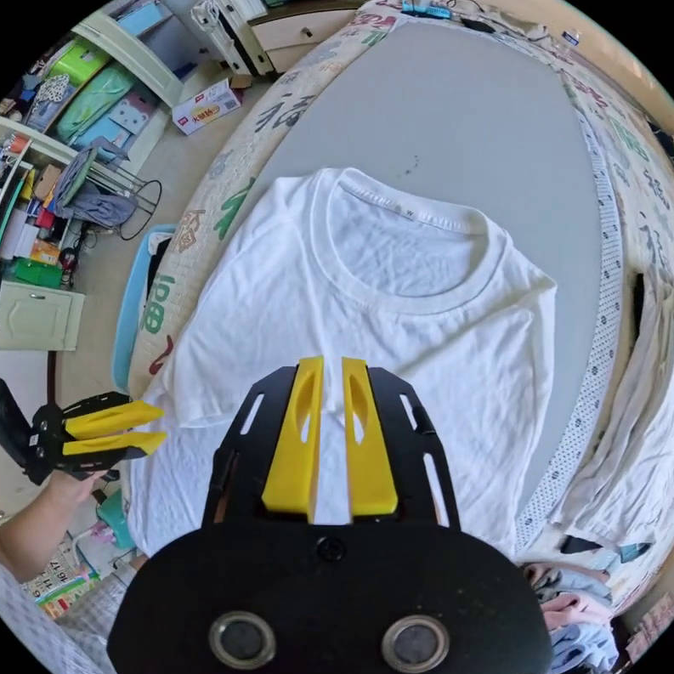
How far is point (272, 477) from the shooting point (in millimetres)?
60

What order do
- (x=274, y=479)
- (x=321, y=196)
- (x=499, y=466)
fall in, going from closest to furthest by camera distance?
(x=274, y=479) → (x=499, y=466) → (x=321, y=196)

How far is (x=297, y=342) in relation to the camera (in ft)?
0.975

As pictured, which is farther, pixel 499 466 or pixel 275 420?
pixel 499 466

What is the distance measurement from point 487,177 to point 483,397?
32.1cm

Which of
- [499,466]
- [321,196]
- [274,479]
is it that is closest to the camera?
[274,479]

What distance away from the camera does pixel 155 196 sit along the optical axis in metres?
1.244

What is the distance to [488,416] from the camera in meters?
0.239

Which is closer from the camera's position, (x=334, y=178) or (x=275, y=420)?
(x=275, y=420)

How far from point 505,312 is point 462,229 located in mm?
117

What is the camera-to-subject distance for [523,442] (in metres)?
0.219

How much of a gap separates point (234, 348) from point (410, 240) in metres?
0.275

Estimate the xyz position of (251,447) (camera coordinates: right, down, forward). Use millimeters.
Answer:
(-28, 35, 69)

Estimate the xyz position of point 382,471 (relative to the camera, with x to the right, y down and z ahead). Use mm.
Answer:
(14, 39, 62)

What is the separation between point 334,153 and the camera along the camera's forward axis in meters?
0.329

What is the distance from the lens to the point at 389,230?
29.1 centimetres

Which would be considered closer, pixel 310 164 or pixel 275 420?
pixel 275 420

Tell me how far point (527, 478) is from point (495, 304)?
0.240 m

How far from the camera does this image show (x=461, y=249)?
0.880ft

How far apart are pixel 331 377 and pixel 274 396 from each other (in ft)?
0.633

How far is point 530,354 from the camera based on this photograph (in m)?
0.228

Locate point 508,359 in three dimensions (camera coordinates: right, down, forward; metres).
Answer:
(0.203, 0.020, 0.239)

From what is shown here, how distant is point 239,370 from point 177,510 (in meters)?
0.322
